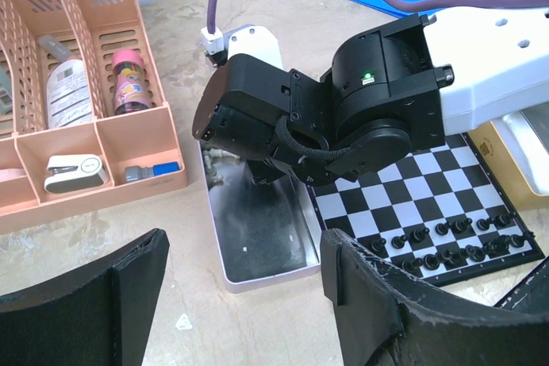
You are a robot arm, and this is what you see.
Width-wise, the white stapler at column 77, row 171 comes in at 4cm.
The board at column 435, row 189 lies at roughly 46cm from the camera.
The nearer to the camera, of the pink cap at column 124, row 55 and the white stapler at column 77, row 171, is the white stapler.
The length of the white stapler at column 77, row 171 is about 6cm.
